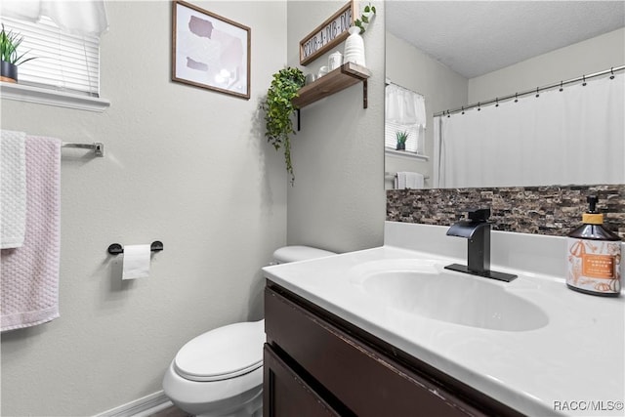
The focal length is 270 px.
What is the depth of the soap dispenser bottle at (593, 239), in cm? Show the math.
Opposite edges: (594, 194), (592, 294)
Actual span ≈ 21.8 cm
Span in the image = √((594 − 592)² + (294 − 194)²) = 100 px
Distance from the camera = focal length × actual span ÷ span in the image = 270 × 21.8 ÷ 100 = 58.9 cm
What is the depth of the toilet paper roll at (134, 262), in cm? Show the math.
Opposite edges: (136, 244), (136, 279)
Actual span ≈ 15.0 cm
Span in the image = 279 − 244 = 35 px
Distance from the camera = focal length × actual span ÷ span in the image = 270 × 15.0 ÷ 35 = 115.7 cm
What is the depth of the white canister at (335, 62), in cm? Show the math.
Opposite edges: (335, 51), (335, 69)
Actual span ≈ 8.1 cm
Span in the image = 69 − 51 = 18 px
Distance from the camera = focal length × actual span ÷ span in the image = 270 × 8.1 ÷ 18 = 121.5 cm
